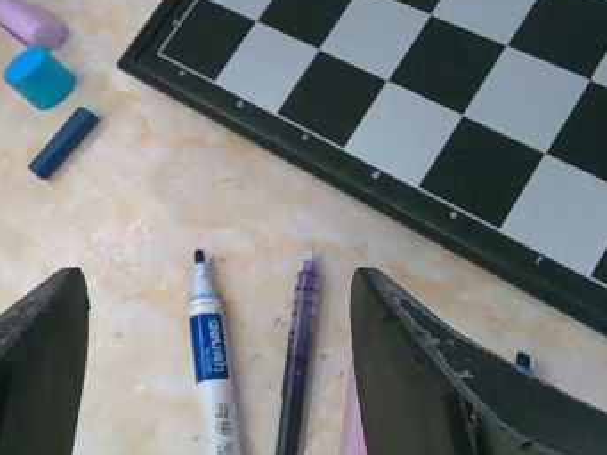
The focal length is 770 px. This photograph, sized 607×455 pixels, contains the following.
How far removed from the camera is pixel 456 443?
3.33 inches

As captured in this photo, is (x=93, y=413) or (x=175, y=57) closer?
(x=93, y=413)

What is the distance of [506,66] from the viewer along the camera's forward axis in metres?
0.319

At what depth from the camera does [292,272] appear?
1.101 feet

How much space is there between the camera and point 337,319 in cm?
32.5

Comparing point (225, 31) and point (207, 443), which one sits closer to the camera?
point (207, 443)

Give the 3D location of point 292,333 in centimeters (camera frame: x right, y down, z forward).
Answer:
(-0.5, 4.3, 32.0)

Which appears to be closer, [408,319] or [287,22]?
[408,319]

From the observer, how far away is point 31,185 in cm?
38.1

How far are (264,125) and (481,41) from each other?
98 millimetres

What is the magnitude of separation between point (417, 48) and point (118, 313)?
177 millimetres

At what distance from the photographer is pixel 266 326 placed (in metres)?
0.331

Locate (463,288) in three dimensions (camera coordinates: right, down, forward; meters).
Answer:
(0.063, 0.024, 0.317)

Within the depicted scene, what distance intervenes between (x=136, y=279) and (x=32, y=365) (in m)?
0.252

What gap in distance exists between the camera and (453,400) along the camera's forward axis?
0.293 feet

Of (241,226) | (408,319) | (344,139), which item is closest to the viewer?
(408,319)

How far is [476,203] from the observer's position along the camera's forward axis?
1.002 ft

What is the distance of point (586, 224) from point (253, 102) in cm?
14.6

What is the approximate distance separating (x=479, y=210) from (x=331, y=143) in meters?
0.067

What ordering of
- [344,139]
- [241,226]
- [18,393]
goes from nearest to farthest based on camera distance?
[18,393] < [344,139] < [241,226]

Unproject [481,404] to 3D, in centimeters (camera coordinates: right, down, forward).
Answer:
(1.9, 1.9, 8.7)

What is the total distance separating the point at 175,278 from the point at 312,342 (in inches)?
2.76

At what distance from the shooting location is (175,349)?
337 millimetres
